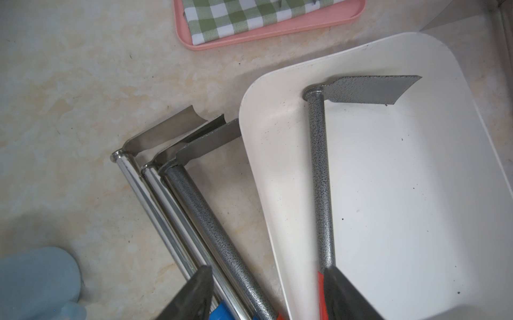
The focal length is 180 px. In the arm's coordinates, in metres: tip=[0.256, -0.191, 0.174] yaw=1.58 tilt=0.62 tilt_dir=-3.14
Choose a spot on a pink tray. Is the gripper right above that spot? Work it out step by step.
Pink tray: pixel (342, 12)
Going straight down, the gripper lands at: (260, 221)
Gap right in the image ≈ 0.132 m
Gap up in the image ≈ 0.303 m
Image right, in the arm's axes = (cos(yaw), sin(yaw)) = (cos(1.58), sin(1.58)) = (-0.009, 1.000)
Image up, in the arm's axes = (-sin(yaw), cos(yaw)) = (-1.000, -0.009)
Move = gap right * image right + gap up * image up = 0.132 * (-0.009, 1.000) + 0.303 * (-1.000, -0.009) = (-0.304, 0.129) m
Target = tip + move = (0.256, -0.191) + (-0.304, 0.129) = (-0.048, -0.062) m
Length of the move = sqrt((-0.304)^2 + 0.129^2) = 0.330 m
Lined up (within 0.02 m)? 0.330 >= 0.02, so no
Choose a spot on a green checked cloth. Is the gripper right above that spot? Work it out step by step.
Green checked cloth: pixel (218, 19)
Going straight down, the gripper lands at: (260, 221)
Gap right in the image ≈ -0.064 m
Gap up in the image ≈ 0.288 m
Image right, in the arm's axes = (cos(yaw), sin(yaw)) = (cos(1.58), sin(1.58)) = (-0.009, 1.000)
Image up, in the arm's axes = (-sin(yaw), cos(yaw)) = (-1.000, -0.009)
Move = gap right * image right + gap up * image up = -0.064 * (-0.009, 1.000) + 0.288 * (-1.000, -0.009) = (-0.287, -0.067) m
Target = tip + move = (0.256, -0.191) + (-0.287, -0.067) = (-0.031, -0.258) m
Length of the move = sqrt((-0.287)^2 + (-0.067)^2) = 0.295 m
Lined up (within 0.02 m)? 0.295 >= 0.02, so no
